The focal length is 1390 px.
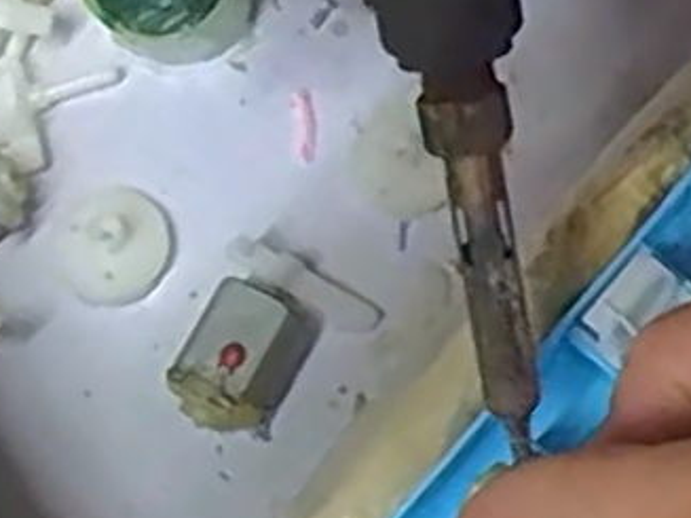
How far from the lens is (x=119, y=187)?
28.9cm

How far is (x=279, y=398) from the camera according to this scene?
0.274m

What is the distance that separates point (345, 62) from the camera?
288mm

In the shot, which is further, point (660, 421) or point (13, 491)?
point (13, 491)

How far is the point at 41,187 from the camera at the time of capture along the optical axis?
0.291 m

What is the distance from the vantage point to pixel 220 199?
0.937ft

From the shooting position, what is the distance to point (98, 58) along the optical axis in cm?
29.6

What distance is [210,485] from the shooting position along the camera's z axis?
0.273 m

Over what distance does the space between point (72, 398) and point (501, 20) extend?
5.36 inches

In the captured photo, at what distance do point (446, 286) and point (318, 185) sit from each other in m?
0.033

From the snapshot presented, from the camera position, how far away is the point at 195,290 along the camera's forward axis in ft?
0.925

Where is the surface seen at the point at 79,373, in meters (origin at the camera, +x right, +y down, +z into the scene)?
(-0.053, 0.023, 0.283)

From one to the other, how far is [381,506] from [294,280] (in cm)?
6.0

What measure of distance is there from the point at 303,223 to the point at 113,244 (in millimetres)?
38

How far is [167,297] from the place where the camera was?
0.282 m

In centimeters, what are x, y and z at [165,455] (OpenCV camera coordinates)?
(-3.5, 3.8, 27.5)

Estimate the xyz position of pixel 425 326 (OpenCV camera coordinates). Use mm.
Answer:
(16, 13, 274)

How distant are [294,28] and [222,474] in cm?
9.3

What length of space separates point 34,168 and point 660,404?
0.500 ft

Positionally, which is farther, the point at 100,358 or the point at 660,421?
the point at 100,358
